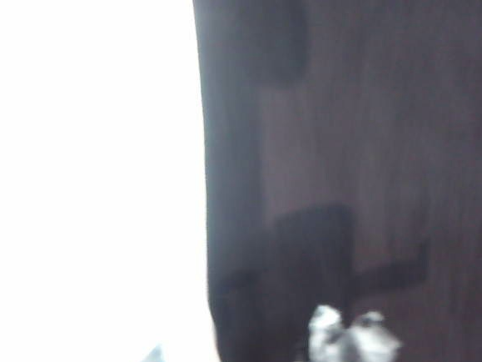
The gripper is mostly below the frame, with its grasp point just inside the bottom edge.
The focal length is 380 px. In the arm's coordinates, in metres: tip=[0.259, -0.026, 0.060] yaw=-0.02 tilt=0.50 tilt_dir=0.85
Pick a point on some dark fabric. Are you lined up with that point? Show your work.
Dark fabric: pixel (366, 135)
Spot straight below the gripper: (208, 301)
Offset right in the picture ≈ 0.058 m
Offset up in the picture ≈ 0.057 m
Picture right, in the arm's axes = (cos(yaw), sin(yaw)) = (cos(-0.02), sin(-0.02)) = (1.000, -0.020)
Picture up, in the arm's axes = (-sin(yaw), cos(yaw)) = (0.020, 1.000)
Move = offset right × picture right + offset up × picture up = 0.058 × (1.000, -0.020) + 0.057 × (0.020, 1.000) = (0.059, 0.056) m
Goal = tip + move = (0.259, -0.026) + (0.059, 0.056) = (0.318, 0.030) m
Length of the move = √(0.059² + 0.056²) = 0.081 m
Lined up (within 0.02 m)? 0.081 ≥ 0.02, so no
